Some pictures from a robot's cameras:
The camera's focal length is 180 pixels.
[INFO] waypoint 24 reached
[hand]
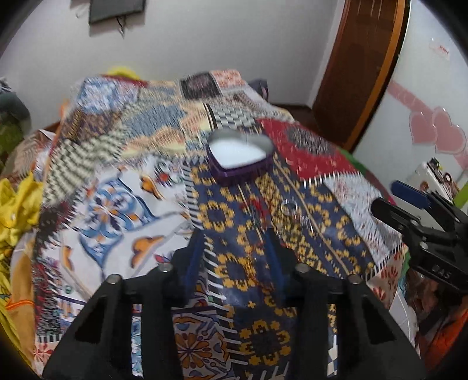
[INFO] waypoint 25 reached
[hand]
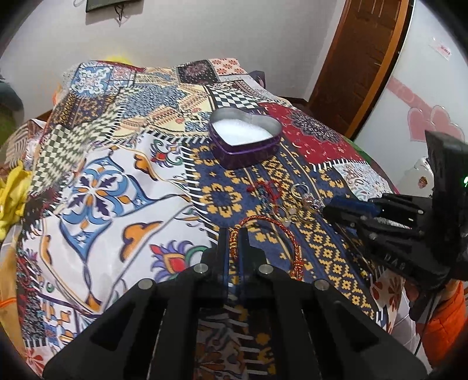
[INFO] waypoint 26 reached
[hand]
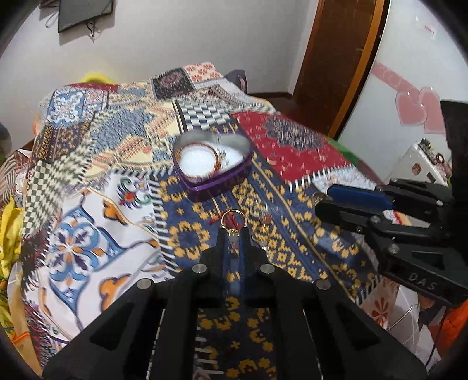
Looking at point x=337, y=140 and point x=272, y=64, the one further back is point x=272, y=64.
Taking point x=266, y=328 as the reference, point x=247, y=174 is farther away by 11.5 cm.
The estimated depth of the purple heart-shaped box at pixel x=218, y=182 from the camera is 19.1 cm.
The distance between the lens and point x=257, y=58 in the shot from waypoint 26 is 140.4 cm.
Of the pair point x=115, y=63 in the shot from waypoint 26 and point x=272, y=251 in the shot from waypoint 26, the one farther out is point x=115, y=63 in the shot from waypoint 26.
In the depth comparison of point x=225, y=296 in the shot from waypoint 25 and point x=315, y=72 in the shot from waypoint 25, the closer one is point x=225, y=296 in the shot from waypoint 25.
